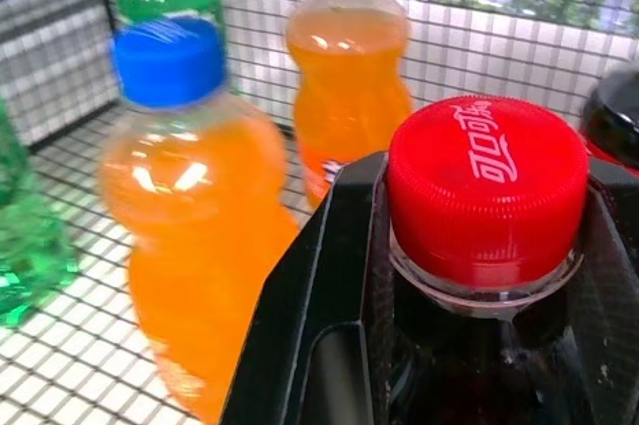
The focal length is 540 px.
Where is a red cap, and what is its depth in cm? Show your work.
Position in the image: (490, 189)
Opposite edges: (389, 194), (584, 194)
Span in the image = 584 - 389 = 195 px
Real span ≈ 2.7 cm
Distance = focal length · real span / span in the image = 540 · 2.7 / 195 = 7.5 cm
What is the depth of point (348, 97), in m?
0.255
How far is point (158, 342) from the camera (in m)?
0.182
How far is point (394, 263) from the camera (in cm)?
8.1
